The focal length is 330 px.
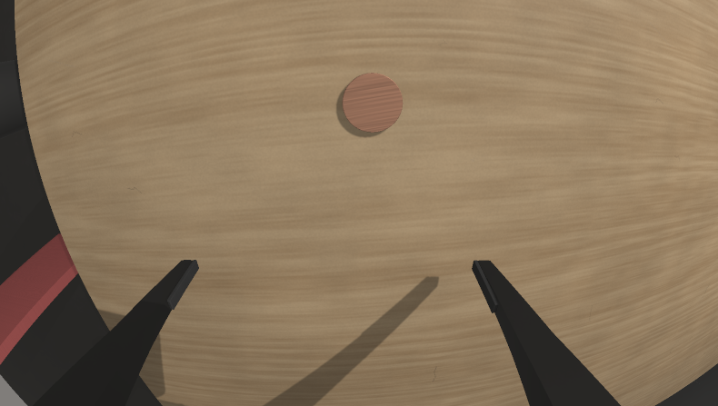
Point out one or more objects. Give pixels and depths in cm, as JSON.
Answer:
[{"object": "coin", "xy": [372, 103], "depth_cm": 10.1}]

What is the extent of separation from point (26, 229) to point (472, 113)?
6.201 feet

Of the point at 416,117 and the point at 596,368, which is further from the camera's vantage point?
the point at 596,368

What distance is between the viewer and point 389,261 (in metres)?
0.128

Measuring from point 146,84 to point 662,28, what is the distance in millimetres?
211

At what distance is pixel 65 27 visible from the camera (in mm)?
81

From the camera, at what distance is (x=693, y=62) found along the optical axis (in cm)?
9.3

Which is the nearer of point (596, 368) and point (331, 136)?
point (331, 136)

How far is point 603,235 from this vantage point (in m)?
0.129

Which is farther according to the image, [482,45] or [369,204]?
[369,204]

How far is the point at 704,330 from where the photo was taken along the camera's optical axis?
194mm

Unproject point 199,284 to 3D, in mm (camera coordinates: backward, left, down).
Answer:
(-131, 70, 36)

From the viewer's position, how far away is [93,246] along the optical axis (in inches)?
4.79

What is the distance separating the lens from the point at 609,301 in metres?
0.149

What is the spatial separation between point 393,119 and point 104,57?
0.360 feet

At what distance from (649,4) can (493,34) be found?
0.279 ft

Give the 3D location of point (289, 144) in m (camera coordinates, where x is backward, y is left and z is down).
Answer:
(-0.108, 0.023, -0.019)

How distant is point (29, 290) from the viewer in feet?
2.223
